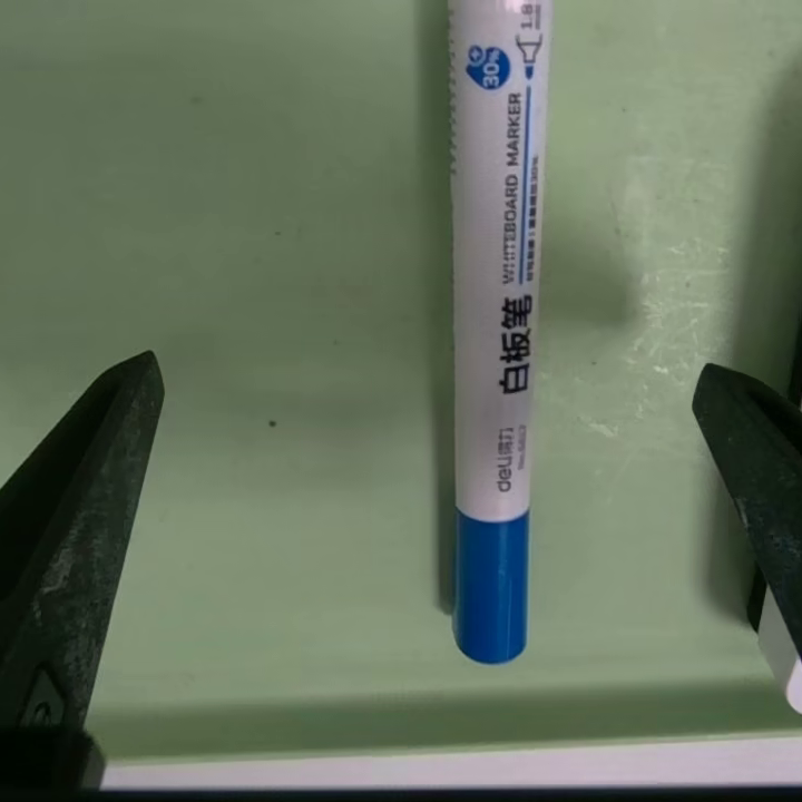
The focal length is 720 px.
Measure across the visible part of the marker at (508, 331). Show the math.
True size: about 1.5 cm
Edges: (455, 331), (539, 331)
Apparent size = 539 - 455 = 84 px
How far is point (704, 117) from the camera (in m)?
0.129
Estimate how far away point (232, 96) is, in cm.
12.7
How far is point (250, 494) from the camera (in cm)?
16.0
